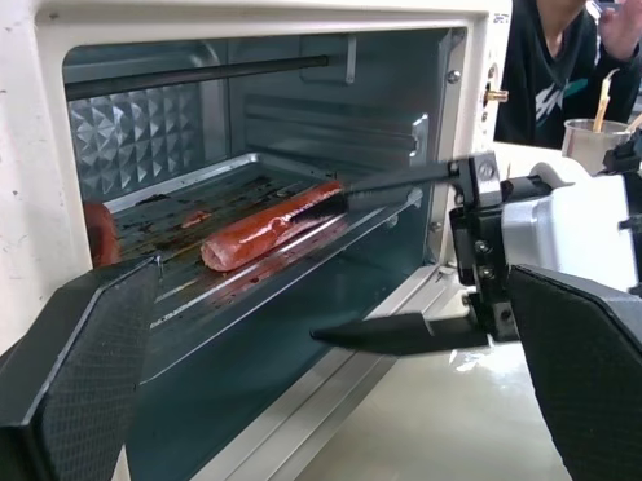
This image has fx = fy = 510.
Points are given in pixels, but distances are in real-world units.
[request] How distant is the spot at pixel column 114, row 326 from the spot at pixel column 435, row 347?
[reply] 0.180 m.
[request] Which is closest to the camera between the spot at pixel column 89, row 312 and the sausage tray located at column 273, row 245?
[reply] The spot at pixel column 89, row 312.
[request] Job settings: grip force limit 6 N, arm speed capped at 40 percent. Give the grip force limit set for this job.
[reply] 6 N
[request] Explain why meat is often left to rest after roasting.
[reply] Resting lets the juices settle back through the meat, so less runs out when it is cut.
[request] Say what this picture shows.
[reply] A robot gripper with black fingers reaches into an open countertop oven where a reddish sausage lies on a tray.
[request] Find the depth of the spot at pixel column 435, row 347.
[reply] 0.234 m.
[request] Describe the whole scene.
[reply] A white countertop oven stands open with a reddish sausage on a stained metal tray, and part of another reddish item shows at the left. A black-fingered gripper reaches in from the right, while the dark jaws of the camera's own gripper frame the bottom corners. In the background, a person in dark clothing is near a metal cup holding a stick-like object.
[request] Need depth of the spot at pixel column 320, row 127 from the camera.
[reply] 0.399 m.
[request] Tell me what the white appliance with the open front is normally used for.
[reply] It is normally used for baking, toasting or heating food.
